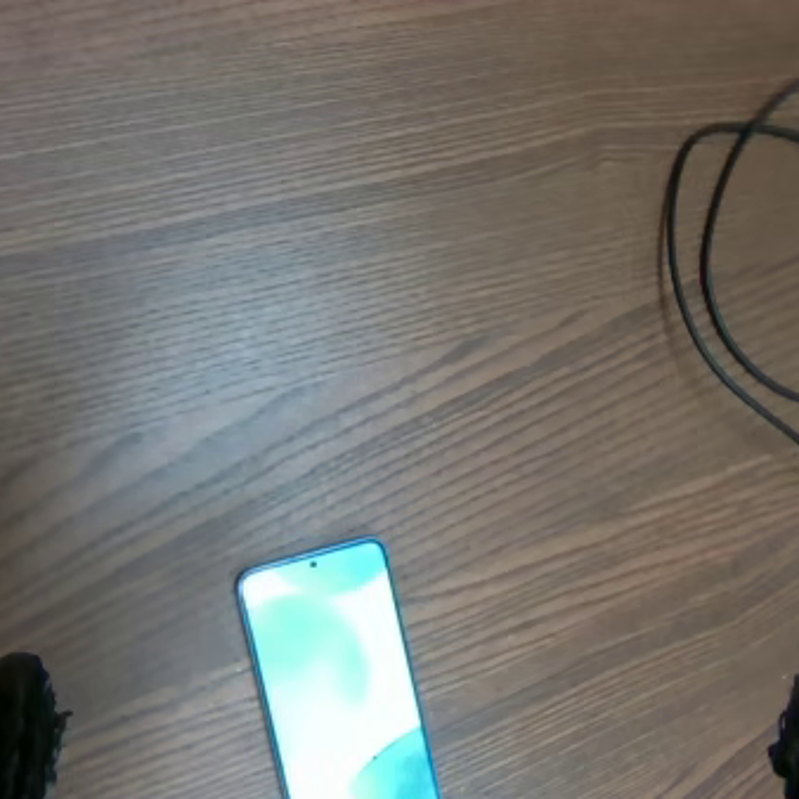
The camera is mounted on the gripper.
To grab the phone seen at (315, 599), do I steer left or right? left
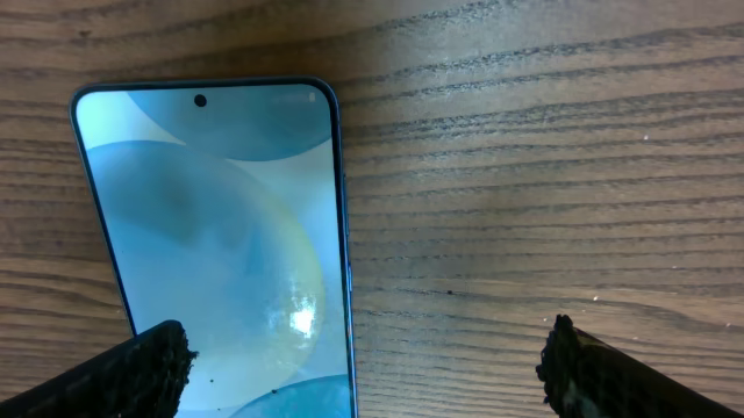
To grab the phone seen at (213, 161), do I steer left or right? left
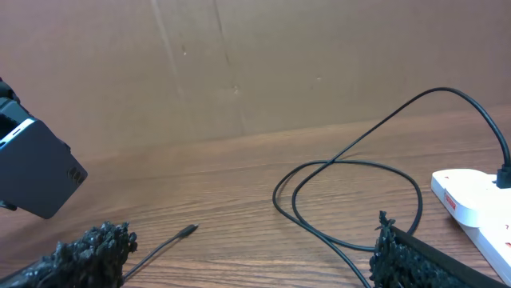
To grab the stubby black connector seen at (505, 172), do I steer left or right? right
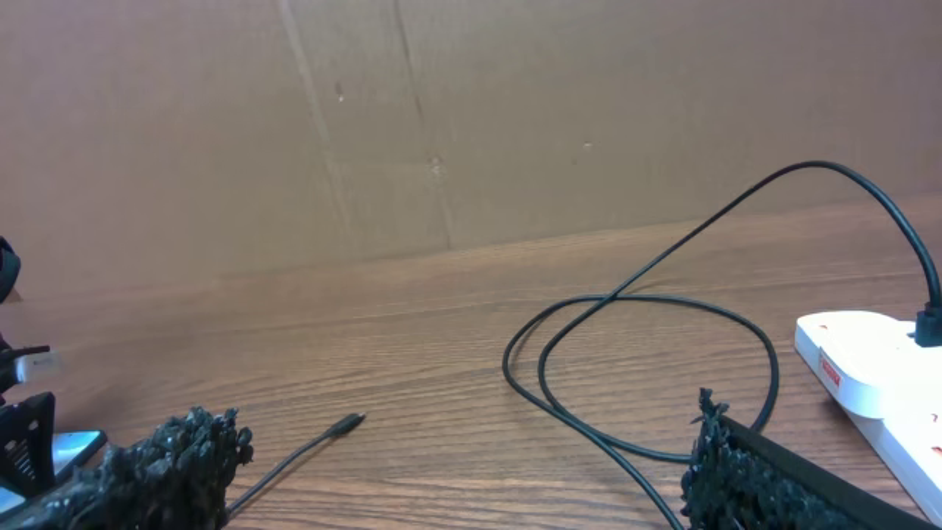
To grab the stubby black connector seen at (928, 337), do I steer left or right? right
